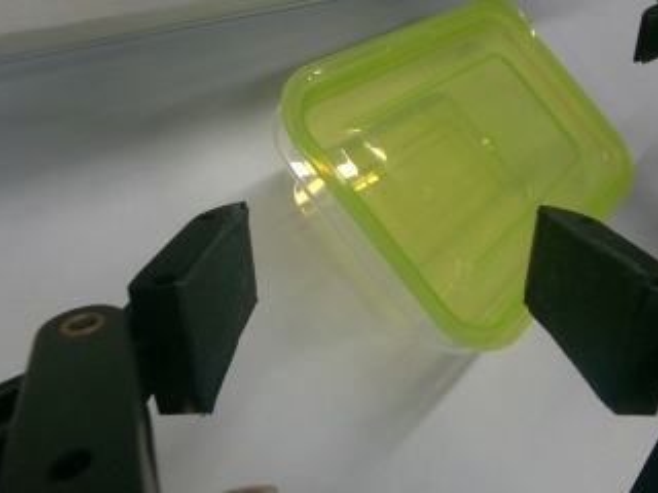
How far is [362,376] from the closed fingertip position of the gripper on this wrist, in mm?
74

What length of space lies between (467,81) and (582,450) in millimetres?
179

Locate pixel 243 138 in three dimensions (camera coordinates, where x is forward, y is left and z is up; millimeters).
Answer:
(187, 35, 44)

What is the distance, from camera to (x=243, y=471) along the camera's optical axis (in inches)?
5.59

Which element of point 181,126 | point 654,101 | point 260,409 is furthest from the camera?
point 654,101

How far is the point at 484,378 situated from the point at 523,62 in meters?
0.151

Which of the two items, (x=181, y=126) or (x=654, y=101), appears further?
(x=654, y=101)

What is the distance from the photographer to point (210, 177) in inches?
6.90

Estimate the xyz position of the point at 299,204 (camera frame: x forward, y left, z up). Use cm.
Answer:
(18.5, 1.2, 1.7)

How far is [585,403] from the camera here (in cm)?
20.2

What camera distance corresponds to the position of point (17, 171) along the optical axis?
0.495ft

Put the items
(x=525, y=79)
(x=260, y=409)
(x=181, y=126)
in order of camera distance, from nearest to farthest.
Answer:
(x=260, y=409)
(x=181, y=126)
(x=525, y=79)

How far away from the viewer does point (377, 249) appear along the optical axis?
13.2cm

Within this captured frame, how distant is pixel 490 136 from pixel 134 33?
16.3 centimetres

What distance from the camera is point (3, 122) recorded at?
0.155 metres

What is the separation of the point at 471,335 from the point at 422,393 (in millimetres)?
51

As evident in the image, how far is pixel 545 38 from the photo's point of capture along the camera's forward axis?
0.307 metres

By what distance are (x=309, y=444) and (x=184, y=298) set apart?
99 mm

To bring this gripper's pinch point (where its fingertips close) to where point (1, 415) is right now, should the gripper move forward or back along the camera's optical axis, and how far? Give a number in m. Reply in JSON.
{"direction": "back", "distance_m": 0.045}

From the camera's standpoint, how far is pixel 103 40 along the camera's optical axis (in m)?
0.175

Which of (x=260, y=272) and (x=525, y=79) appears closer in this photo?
(x=260, y=272)

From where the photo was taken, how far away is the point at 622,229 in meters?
0.262

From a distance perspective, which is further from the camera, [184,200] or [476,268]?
[476,268]

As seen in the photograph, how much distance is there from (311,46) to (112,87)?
0.309 feet

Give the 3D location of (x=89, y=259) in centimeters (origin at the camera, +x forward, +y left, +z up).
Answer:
(14.9, 7.7, -0.4)

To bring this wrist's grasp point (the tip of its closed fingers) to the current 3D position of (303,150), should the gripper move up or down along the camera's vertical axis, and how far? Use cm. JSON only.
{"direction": "up", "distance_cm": 3.1}

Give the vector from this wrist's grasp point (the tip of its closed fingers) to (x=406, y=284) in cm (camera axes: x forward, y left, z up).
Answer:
(2.1, -0.5, -0.9)
